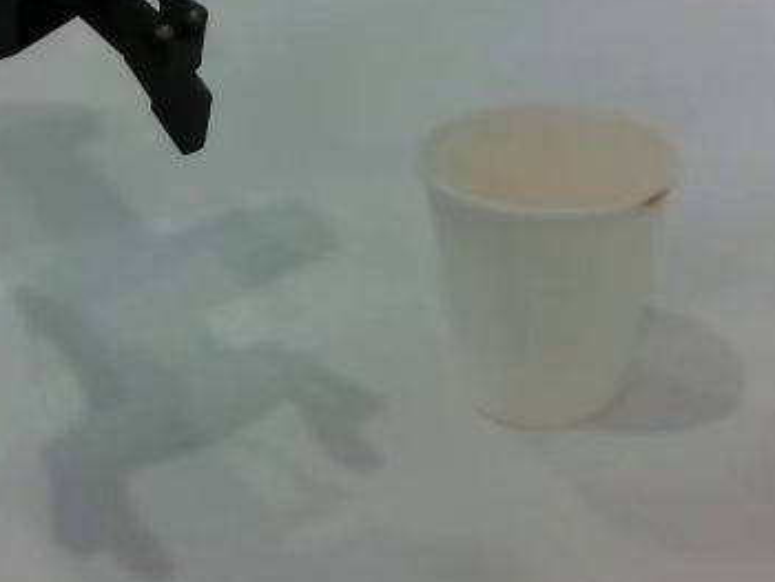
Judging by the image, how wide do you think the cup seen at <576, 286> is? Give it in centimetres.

6.2 centimetres

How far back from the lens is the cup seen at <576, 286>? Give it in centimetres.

38.4 centimetres

